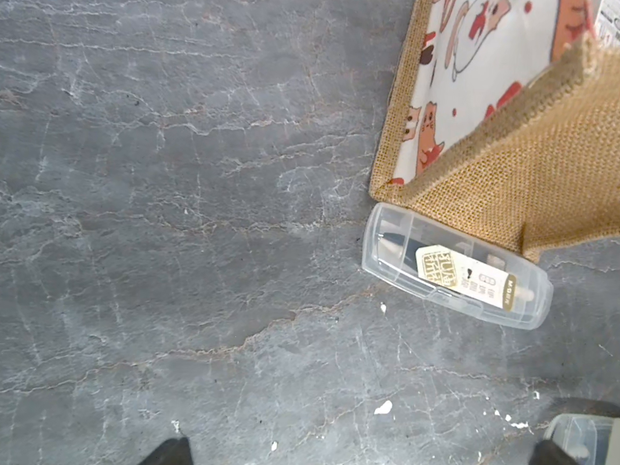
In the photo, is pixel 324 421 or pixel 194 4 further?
pixel 194 4

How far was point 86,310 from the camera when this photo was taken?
0.20 meters

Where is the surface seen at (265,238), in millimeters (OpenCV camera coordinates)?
(-23, 3, 226)

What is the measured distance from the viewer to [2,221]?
20.3 cm

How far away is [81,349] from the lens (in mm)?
201

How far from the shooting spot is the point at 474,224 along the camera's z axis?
23.9cm

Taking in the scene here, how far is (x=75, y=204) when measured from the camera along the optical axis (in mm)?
210

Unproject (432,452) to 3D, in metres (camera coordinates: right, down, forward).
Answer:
(0.074, 0.123, 0.225)

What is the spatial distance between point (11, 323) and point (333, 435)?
0.16m

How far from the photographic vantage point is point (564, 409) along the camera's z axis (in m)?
0.25

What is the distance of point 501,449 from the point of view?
23.5 cm

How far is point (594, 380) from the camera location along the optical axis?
25.8 centimetres

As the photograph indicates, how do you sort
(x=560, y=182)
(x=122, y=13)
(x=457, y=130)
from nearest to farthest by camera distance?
(x=457, y=130), (x=560, y=182), (x=122, y=13)

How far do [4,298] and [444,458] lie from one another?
0.795ft

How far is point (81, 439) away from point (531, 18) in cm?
25.3

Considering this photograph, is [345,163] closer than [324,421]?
No

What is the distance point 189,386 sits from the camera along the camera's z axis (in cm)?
20.6

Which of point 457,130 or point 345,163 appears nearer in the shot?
point 457,130

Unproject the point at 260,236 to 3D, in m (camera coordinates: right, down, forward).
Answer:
(-0.026, 0.002, 0.226)

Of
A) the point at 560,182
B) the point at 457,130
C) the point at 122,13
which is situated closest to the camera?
the point at 457,130

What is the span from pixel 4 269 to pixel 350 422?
0.18m

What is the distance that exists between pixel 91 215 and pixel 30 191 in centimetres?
2.8

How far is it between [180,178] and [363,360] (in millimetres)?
140
